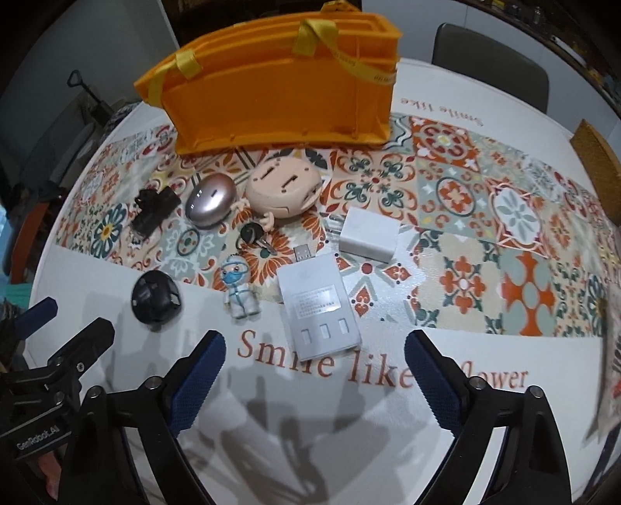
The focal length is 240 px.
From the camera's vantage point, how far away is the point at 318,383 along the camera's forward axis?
0.171 m

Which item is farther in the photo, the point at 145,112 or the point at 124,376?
the point at 145,112

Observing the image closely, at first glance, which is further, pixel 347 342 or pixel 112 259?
pixel 112 259

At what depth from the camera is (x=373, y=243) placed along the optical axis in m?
0.185

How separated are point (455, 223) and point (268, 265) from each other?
189mm

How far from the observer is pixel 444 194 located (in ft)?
0.730

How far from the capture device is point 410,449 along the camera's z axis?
14.1cm

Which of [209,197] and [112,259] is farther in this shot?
[112,259]

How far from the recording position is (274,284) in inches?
8.02

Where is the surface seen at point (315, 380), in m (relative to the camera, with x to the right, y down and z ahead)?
(0.001, 0.088, 0.172)

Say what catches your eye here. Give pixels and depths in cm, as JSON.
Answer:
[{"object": "flat white charger", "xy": [320, 305], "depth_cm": 17.6}, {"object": "white cube", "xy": [369, 232], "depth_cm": 18.8}, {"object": "small figurine", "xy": [241, 287], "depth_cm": 18.6}]

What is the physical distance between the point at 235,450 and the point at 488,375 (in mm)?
230

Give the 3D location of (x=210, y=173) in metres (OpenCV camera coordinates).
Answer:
(-0.130, -0.119, 0.265)

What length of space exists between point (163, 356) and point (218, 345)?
0.140m

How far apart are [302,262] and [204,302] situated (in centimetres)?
10.0

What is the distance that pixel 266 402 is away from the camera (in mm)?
168

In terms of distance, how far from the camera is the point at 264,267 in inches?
8.28

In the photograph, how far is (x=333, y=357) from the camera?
0.177 m
